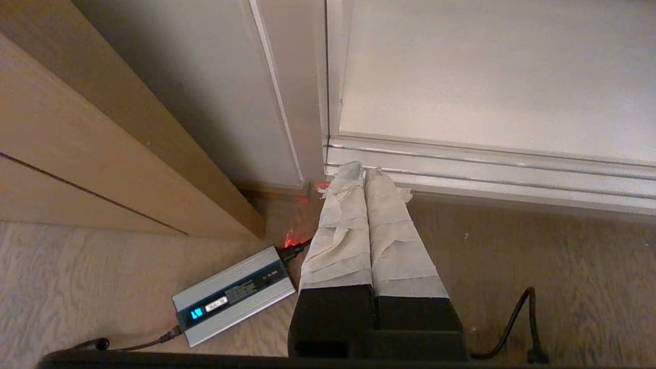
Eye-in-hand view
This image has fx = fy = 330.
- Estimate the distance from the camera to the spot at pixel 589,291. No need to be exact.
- Looks like 706mm.
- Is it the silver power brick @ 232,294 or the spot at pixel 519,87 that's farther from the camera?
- I'd go with the spot at pixel 519,87.
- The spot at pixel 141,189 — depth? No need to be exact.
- Looks like 408mm.
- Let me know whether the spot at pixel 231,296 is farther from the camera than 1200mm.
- Nope
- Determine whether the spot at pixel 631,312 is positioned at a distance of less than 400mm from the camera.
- Nope
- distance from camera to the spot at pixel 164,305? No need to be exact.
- It's 708mm away.
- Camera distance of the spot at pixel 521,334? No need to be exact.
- 681mm from the camera.
